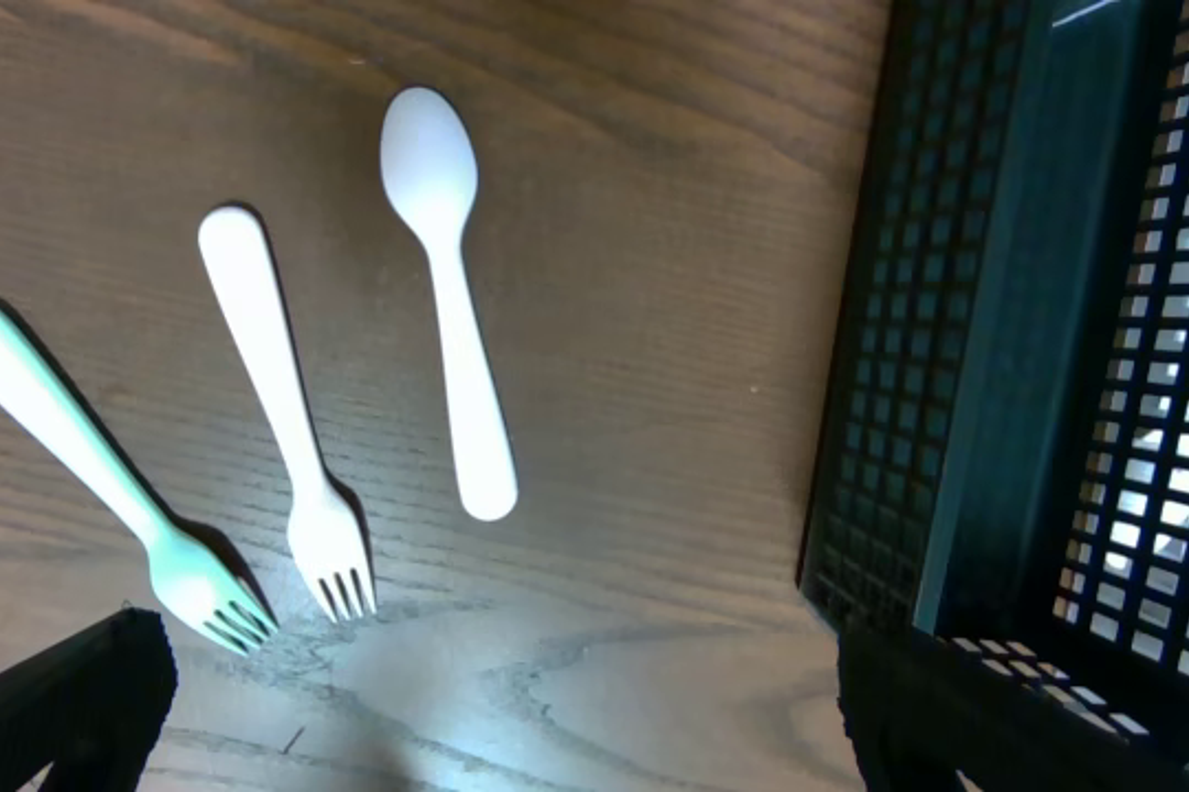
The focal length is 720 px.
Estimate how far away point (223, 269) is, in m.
0.26
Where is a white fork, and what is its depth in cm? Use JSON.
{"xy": [324, 529], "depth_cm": 27.0}
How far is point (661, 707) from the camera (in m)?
0.30
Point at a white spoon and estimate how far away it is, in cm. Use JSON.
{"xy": [428, 155], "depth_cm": 25.5}
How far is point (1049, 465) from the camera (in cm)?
29.6
